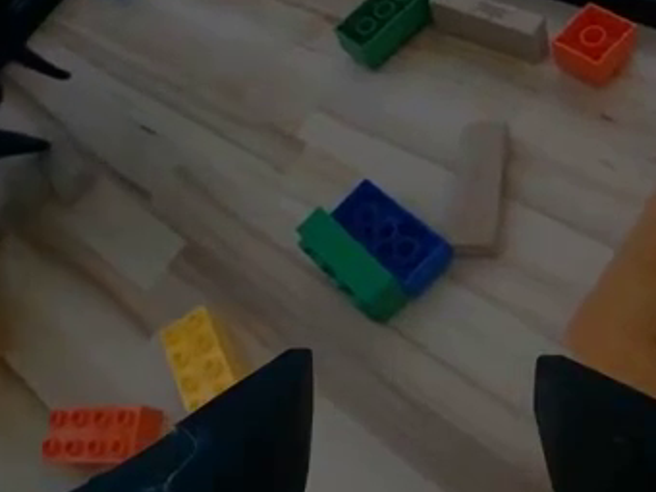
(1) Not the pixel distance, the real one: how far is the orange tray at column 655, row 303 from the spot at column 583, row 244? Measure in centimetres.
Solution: They're about 4.6 cm apart.
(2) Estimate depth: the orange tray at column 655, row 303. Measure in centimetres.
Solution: 28.4 cm, roughly.
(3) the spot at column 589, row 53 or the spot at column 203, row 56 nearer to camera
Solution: Closer: the spot at column 589, row 53
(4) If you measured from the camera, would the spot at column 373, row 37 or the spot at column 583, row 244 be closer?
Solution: Closer: the spot at column 583, row 244
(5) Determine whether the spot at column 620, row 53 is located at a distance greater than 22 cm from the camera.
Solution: Yes.
